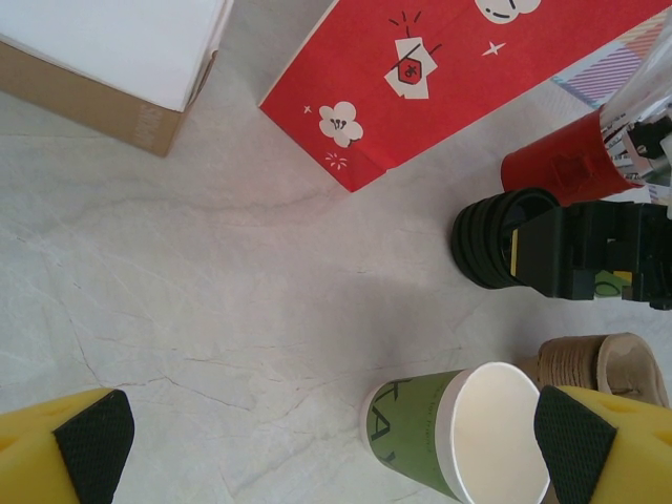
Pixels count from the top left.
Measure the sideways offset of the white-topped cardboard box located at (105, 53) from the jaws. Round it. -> Left 13 centimeters
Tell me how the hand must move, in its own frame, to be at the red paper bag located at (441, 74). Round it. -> Right 7 centimeters, up 6 centimeters, forward 20 centimeters
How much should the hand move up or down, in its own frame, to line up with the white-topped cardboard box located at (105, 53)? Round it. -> Up 7 centimeters
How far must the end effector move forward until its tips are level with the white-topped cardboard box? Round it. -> Around 19 centimeters
